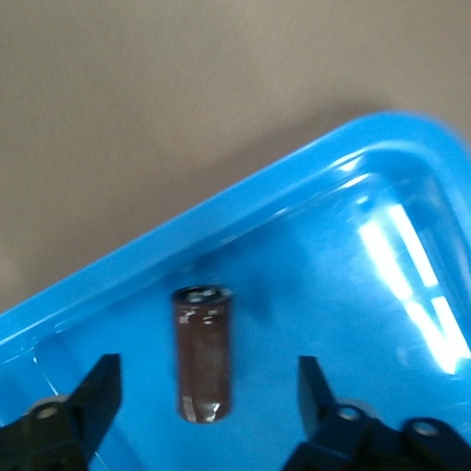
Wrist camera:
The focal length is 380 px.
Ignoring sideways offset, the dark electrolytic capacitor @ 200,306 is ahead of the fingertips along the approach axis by 0.7 centimetres.
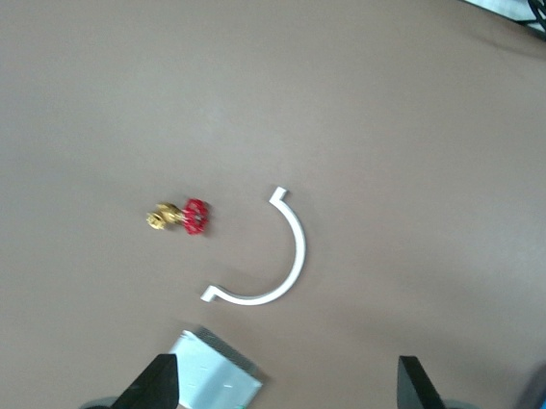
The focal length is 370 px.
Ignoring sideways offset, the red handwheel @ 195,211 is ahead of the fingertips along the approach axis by 35.7 centimetres.
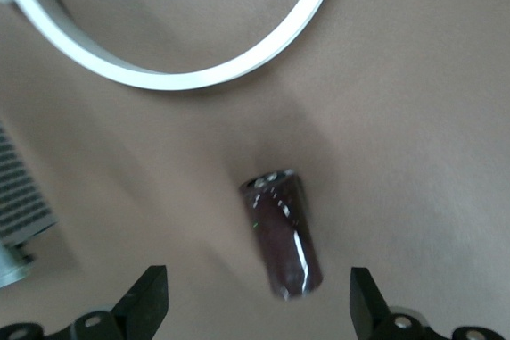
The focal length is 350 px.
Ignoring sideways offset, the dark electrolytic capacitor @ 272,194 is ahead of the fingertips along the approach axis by 1.0 centimetres.
